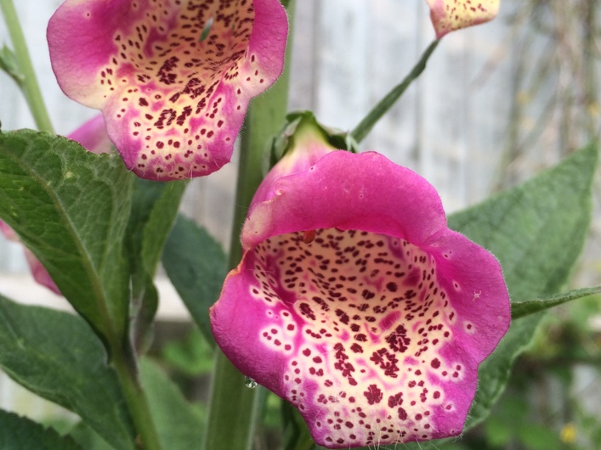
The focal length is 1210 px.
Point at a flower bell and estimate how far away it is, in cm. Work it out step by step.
Location: (360, 299)
Edges: (281, 161), (439, 436)
Size in pixels = √((439 - 281)² + (436 - 161)²) = 317 px
Real size ≈ 3.8 cm
Depth = focal length × real size / size in pixels = 1210 × 3.8 / 317 = 14.5 cm
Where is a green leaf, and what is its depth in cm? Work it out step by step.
Location: (530, 251)
Edges: (468, 427), (575, 152)
Size in pixels = √((575 - 468)² + (427 - 152)²) = 295 px
Real size ≈ 4.6 cm
Depth = focal length × real size / size in pixels = 1210 × 4.6 / 295 = 18.9 cm
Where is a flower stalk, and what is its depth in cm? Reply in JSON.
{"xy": [12, 26], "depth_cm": 17.6}
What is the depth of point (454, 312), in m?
0.146
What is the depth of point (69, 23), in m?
0.151
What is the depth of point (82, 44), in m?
0.153
